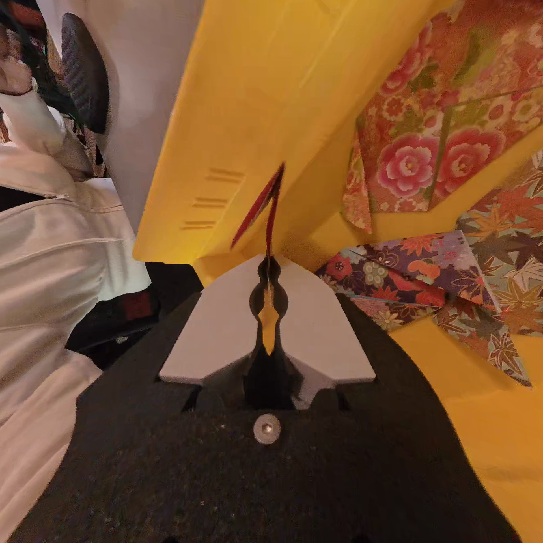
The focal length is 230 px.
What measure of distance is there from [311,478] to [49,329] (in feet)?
1.590

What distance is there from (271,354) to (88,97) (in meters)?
0.522

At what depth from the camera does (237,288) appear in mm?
98

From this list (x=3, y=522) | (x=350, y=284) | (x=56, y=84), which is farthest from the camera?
(x=56, y=84)

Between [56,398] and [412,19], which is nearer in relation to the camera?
[412,19]

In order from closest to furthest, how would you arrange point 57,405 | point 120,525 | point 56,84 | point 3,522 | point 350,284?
point 120,525
point 350,284
point 3,522
point 57,405
point 56,84

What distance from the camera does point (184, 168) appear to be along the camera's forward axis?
127 millimetres

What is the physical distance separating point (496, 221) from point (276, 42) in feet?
0.433

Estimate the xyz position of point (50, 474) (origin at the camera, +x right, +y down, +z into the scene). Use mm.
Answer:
(-228, 210, 235)

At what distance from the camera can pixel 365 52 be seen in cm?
11.8

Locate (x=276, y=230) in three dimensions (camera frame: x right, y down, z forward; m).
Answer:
(0.004, -0.037, 0.205)

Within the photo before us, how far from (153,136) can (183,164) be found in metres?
0.262

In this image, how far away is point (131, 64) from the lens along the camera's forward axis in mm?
319

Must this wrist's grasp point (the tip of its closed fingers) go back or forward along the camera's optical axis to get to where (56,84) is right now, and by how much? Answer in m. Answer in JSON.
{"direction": "forward", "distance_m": 0.810}

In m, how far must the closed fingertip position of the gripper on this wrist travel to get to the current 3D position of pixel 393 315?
0.089

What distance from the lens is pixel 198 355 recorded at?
70mm

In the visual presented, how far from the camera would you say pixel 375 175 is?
146 mm

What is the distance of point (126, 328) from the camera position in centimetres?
60.0

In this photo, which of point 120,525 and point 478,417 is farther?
point 478,417

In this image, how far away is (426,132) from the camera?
125mm

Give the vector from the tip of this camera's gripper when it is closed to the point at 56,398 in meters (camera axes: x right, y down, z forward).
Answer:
(-0.277, 0.174, 0.151)

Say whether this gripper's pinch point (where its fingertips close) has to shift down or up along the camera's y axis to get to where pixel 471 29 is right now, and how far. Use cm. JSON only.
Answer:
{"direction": "up", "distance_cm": 10.5}

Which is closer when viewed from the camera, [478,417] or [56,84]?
[478,417]

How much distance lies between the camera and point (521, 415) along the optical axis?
108 millimetres

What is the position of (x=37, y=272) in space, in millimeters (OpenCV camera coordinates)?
(-368, 2, 359)

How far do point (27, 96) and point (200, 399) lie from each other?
1.929 ft

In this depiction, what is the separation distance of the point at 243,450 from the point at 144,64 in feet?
1.417
